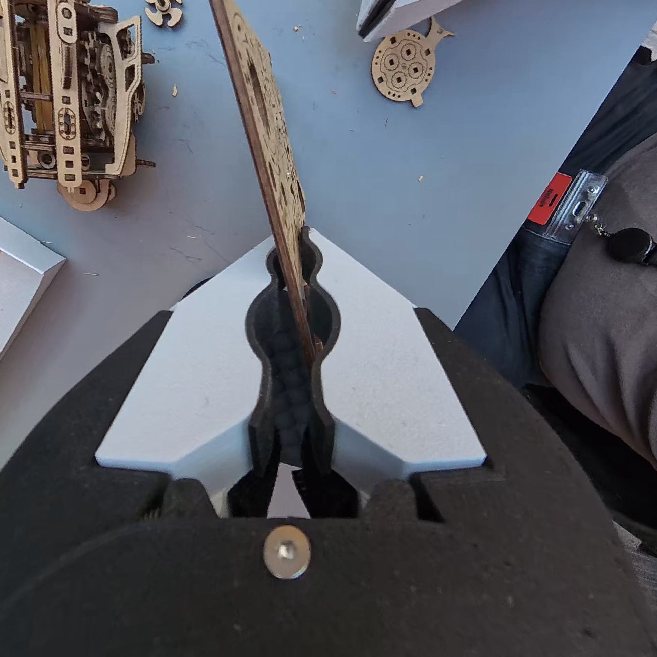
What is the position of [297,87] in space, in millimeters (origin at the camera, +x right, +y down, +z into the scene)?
(-21, -156, 238)

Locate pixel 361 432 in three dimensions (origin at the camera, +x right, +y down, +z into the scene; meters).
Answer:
(0.005, 0.016, 0.072)

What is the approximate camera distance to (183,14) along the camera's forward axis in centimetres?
20.8

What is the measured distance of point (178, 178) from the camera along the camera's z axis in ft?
0.81

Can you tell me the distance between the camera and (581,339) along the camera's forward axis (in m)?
0.43

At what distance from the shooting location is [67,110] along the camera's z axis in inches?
6.26

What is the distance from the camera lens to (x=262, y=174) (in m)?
0.09

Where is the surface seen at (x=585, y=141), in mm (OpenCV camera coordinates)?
(273, -205, 431)

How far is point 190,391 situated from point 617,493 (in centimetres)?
68.7

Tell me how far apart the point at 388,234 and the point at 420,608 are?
26.5 centimetres

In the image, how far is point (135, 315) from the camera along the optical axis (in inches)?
11.19

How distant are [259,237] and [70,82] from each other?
14.4 cm

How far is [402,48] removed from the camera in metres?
0.24

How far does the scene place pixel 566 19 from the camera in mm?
251

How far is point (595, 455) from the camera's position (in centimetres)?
61.4

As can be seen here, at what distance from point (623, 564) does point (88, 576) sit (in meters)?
0.07
